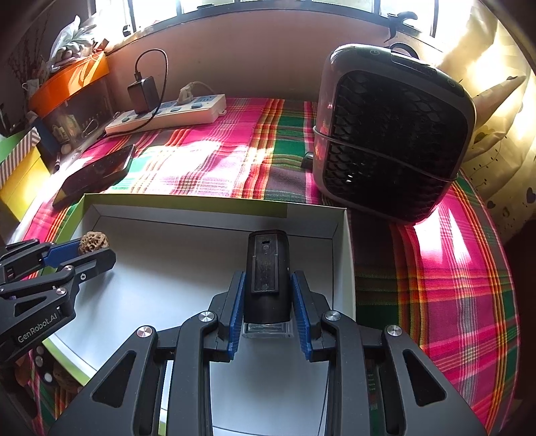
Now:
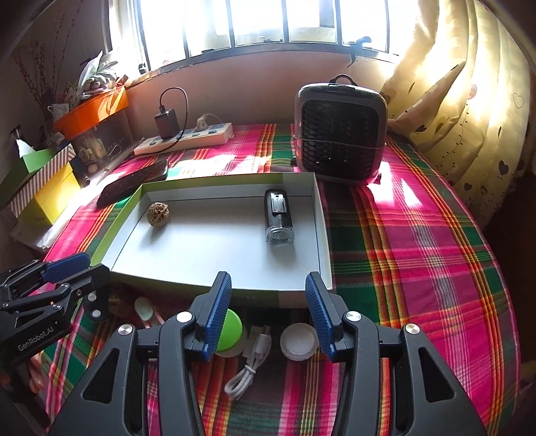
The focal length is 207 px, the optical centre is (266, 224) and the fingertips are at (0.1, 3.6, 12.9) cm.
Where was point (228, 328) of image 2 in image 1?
out of view
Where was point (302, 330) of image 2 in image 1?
out of view
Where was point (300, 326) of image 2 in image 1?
out of view
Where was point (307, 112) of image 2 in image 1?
[346, 92]
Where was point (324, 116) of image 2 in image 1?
[376, 104]
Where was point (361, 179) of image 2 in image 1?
[411, 219]
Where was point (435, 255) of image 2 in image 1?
[472, 345]
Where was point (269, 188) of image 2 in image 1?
[258, 229]
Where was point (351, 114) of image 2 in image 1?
[421, 112]
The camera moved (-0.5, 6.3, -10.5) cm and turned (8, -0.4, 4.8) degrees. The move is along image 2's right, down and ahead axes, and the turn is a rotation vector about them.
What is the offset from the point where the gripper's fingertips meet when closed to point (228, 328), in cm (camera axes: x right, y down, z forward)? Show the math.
Same point in image 1: out of view, so can't triangulate
Depth by eye ≈ 12.2 cm
Right of the camera ≈ -2.5 cm
Down from the camera ≈ 6.8 cm
Offset = (right, down, depth) − fingertips = (-2.5, 6.8, 12.2) − (0.1, 3.6, 12.9) = (-2.6, 3.2, -0.7) cm
Between the fingers? no
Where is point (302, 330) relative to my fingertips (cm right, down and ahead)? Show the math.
Same point in image 1: out of view, so can't triangulate
Depth by eye ≈ 12.8 cm
Right of the camera ≈ 2.5 cm
Down from the camera ≈ 7.3 cm
Offset = (right, down, depth) − fingertips = (2.5, 7.3, 12.8) − (0.1, 3.6, 12.9) = (2.4, 3.7, -0.1) cm
Between the fingers? no
